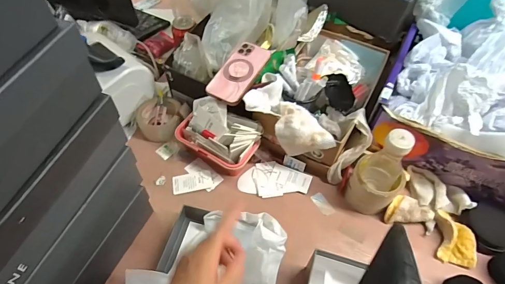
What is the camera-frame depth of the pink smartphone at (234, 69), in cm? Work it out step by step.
Opposite edges: (260, 46), (218, 99)
Actual size across the view ≈ 13.4 cm
Apparent size = √((260 − 218)² + (99 − 46)²) = 68 px
Focal length ≈ 330 px
Distance = focal length × actual size ÷ apparent size = 330 × 13.4 ÷ 68 = 65.0 cm
